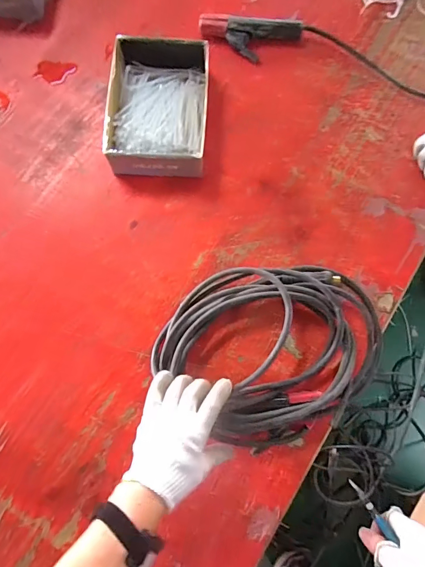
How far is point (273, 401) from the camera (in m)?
0.548
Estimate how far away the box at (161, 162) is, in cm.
66.8
